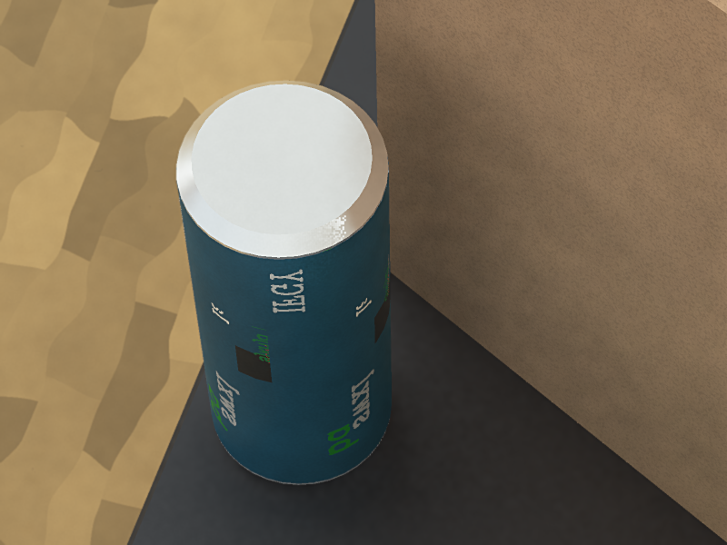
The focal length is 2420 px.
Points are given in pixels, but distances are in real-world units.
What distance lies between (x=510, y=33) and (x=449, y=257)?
0.126 meters

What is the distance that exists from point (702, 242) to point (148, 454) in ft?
2.830

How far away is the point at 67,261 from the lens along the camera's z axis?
1.485 metres

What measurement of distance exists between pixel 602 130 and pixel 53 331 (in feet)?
2.986

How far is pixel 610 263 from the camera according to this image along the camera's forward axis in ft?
2.064

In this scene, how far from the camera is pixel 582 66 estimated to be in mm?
573

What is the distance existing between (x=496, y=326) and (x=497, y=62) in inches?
4.98

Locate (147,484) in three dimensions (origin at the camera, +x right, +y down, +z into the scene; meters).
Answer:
(-0.126, 0.123, 1.405)

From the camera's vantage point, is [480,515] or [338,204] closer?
[338,204]

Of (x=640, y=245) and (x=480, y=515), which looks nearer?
(x=640, y=245)

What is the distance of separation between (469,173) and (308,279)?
2.93 inches

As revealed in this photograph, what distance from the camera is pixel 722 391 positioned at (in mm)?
631

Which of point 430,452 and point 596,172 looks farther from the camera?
point 430,452

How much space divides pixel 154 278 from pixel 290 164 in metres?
0.886

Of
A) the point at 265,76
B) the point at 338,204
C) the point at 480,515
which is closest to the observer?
the point at 338,204

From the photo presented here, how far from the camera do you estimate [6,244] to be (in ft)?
4.895

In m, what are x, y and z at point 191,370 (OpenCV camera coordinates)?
(-0.103, 0.058, 1.444)

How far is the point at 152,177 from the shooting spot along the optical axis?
151.6 centimetres

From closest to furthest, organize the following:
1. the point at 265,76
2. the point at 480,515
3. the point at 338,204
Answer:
the point at 338,204 < the point at 480,515 < the point at 265,76

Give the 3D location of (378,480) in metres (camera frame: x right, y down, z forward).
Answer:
(0.004, 0.061, 0.702)

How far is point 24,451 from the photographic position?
141.8 cm

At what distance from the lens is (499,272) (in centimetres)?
68.2

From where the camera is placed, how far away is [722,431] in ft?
2.119
